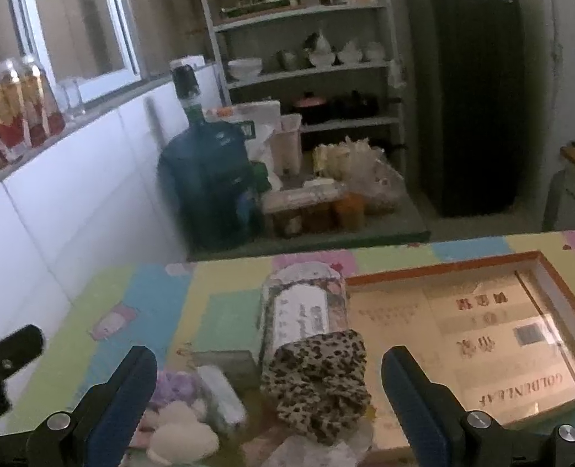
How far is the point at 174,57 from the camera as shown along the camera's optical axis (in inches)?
66.57

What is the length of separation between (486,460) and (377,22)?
7.208 feet

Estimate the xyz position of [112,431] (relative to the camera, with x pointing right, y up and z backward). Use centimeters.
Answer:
(-4.7, -5.3, -7.3)

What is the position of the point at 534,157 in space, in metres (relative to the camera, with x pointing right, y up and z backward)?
(1.534, 0.500, -1.678)

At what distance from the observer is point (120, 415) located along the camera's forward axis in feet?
0.258

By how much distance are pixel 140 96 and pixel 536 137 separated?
2.091 meters

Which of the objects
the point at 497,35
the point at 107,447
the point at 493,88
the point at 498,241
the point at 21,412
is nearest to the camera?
the point at 107,447

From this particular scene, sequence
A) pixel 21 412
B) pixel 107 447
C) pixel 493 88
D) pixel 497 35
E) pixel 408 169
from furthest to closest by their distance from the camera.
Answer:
1. pixel 408 169
2. pixel 493 88
3. pixel 497 35
4. pixel 21 412
5. pixel 107 447

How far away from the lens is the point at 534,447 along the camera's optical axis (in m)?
0.058

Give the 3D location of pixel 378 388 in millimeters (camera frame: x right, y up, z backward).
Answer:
(93, -152, -307)

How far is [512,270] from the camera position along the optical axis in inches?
15.68

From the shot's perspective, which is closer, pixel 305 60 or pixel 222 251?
pixel 222 251

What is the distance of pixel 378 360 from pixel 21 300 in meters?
0.525

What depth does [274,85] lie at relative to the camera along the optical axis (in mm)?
1964

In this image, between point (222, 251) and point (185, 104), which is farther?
point (222, 251)

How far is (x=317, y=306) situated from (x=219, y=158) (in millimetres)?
739

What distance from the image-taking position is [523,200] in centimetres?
186.5

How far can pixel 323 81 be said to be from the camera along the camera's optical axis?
195.5 centimetres

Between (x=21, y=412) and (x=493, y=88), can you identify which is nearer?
(x=21, y=412)

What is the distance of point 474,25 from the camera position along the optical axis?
4.329 ft

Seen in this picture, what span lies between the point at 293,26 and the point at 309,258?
73.12 inches

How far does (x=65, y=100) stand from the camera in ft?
1.858

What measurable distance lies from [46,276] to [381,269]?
1.804ft
